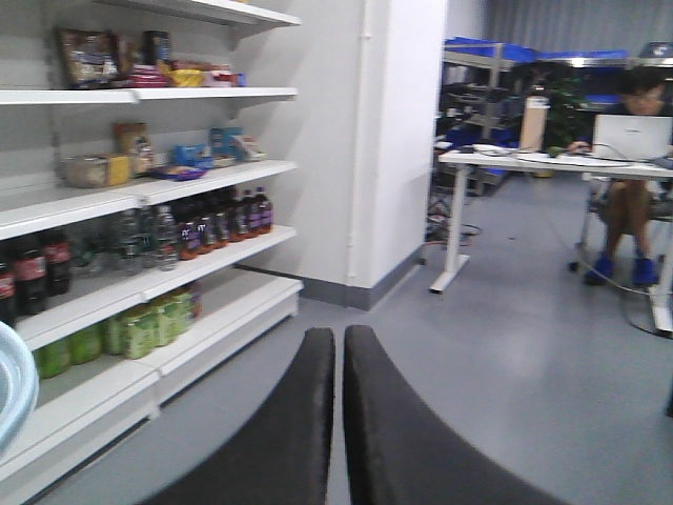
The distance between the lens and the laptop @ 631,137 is 2540 mm.
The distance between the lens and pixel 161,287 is 1583 mm.
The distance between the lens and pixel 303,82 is 2195 mm.
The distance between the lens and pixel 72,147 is 1559 mm.
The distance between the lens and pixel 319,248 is 2364 mm.
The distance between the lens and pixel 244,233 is 2089 mm.
